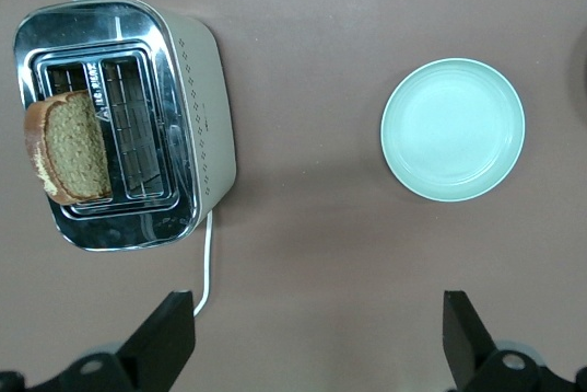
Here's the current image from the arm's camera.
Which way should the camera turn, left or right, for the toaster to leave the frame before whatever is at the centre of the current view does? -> Right.
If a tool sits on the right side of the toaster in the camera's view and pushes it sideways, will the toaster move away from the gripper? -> Yes.
